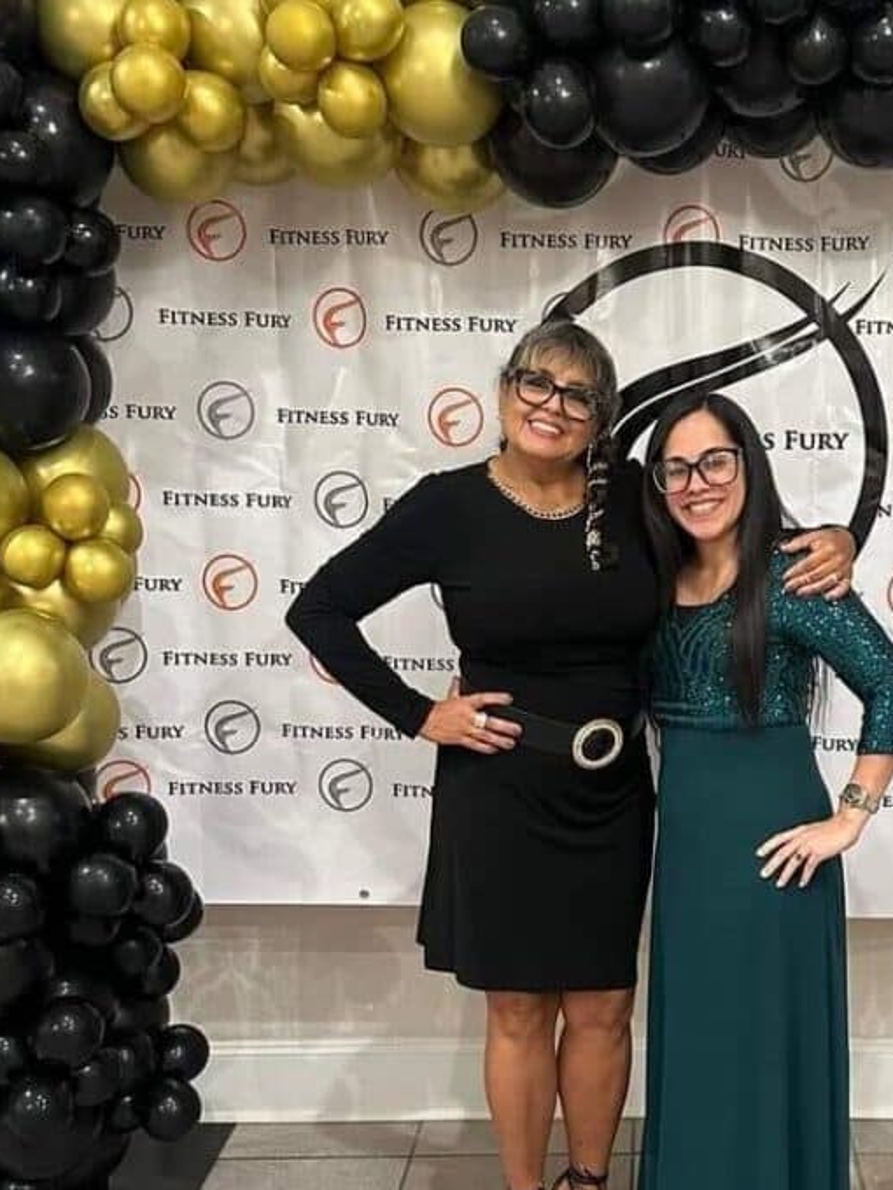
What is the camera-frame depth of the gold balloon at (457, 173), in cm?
244.9
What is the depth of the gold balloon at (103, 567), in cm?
238.7
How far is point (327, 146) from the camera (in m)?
2.37
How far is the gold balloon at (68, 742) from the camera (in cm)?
252.5
